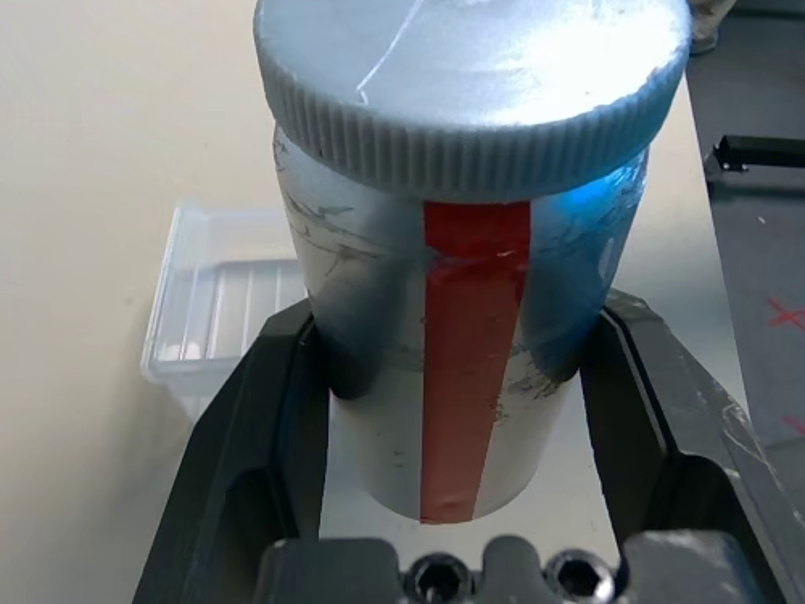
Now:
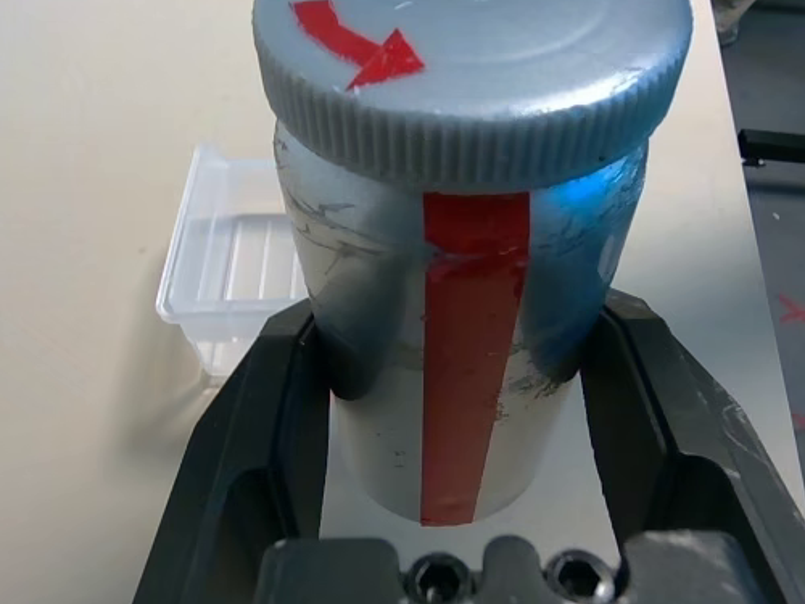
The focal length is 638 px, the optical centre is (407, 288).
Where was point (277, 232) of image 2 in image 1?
[259, 280]
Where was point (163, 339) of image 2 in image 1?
[148, 397]
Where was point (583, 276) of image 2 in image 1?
on the gripper
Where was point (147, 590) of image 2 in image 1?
on the gripper
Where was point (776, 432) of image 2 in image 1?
hidden
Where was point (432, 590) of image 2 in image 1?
on the gripper
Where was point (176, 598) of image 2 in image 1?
on the gripper
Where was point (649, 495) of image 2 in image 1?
on the gripper
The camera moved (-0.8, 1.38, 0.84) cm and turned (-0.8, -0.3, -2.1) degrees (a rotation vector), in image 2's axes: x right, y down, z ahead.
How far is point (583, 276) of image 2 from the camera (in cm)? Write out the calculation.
Same point in image 1: it moves with the camera, so can't triangulate
Depth ≈ 8.6 cm
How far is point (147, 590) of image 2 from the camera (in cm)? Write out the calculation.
Same point in image 1: it moves with the camera, so can't triangulate
Depth ≈ 6.6 cm
